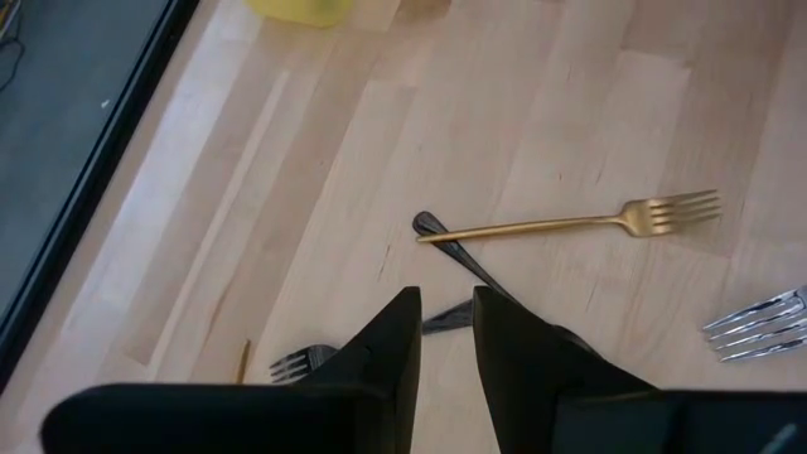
Sideways direction to move the gripper away from the silver fork @ (x=760, y=332)?
[A] right
[B] left

[B] left

Which sideways direction should the gripper take to stay clear of the gold fork @ (x=657, y=216)?
[A] left
[B] right

[A] left

Tell me whether the silver fork @ (x=760, y=332) needs to go down or up in the image to reach the gold fork @ (x=657, y=216).
[A] down
[B] up

[B] up

